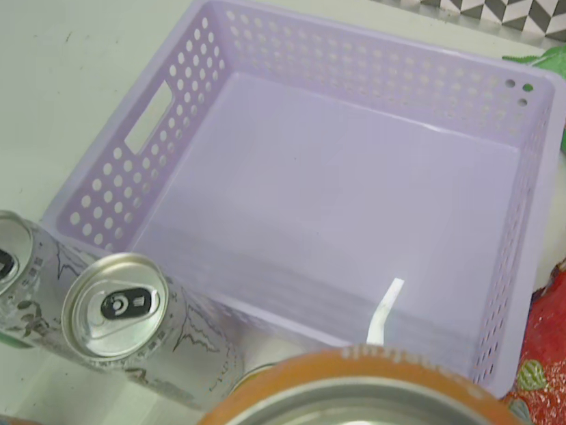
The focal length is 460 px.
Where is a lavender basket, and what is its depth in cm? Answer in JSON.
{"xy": [310, 159], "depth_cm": 44.1}
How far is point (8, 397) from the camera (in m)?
0.358
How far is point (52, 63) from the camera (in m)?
0.506
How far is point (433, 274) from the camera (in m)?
0.388
